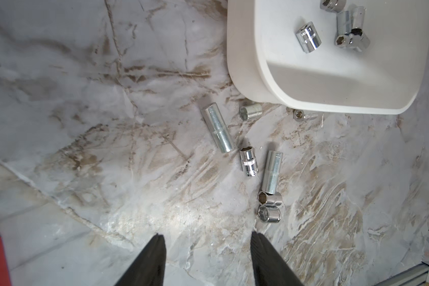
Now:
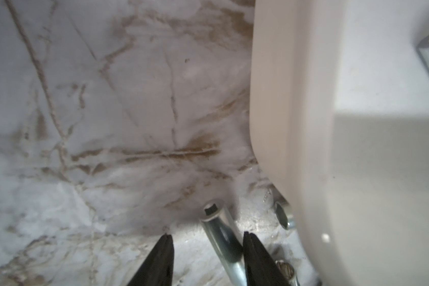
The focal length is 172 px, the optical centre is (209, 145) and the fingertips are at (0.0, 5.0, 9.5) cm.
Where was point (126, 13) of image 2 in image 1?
out of view
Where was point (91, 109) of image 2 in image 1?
[139, 40]
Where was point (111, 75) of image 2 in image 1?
[152, 21]
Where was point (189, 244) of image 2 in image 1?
[193, 135]
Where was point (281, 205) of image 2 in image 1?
[243, 108]
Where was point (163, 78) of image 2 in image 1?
[181, 29]
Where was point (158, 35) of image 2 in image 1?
[179, 4]
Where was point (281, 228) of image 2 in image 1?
[243, 127]
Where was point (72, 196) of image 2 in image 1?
[122, 96]
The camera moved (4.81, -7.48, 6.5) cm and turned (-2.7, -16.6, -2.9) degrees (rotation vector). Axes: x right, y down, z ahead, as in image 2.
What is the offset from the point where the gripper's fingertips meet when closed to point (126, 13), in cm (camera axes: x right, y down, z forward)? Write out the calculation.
Match in image 1: out of view, so can't triangulate
Estimated depth ~ 8.0 cm
Right of the camera ~ -3.8 cm
Down from the camera ~ -5.8 cm
From the fingertips = (right, down, depth) - fingertips = (-3.8, -5.8, 8.0) - (0.0, 5.0, 9.5) = (-3.8, -10.8, -1.5) cm
Would closing now pinch that exact spot? no
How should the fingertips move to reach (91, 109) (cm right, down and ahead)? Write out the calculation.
Match in image 1: (139, 40)
Lens distortion: small
Corrected for the turn = (139, 40) rotated by (2.7, 16.6, 2.9) degrees = (196, 34)
Parallax in x = 196 - 91 = 105 px
Pixels from centre = 196 - 209 = -13 px
Depth = (focal length * move right - pixels from centre * move ahead) / parallax = (172 * 4.81 - (-13) * 6.5) / 105 = (827.32 - (-84.5)) / 105 = 911.82 / 105 = 8.7 cm
Right of the camera = (x - centre x) * depth / focal length = (91 - 209) * 8.7 / 172 = -6.0 cm
Down from the camera = (y - centre y) * depth / focal length = (109 - 145) * 8.7 / 172 = -1.8 cm
From the fingertips = (right, down, depth) - fingertips = (-6.0, -1.8, 8.7) - (0.0, 5.0, 9.5) = (-6.0, -6.8, -0.8) cm
Would closing now pinch that exact spot? no
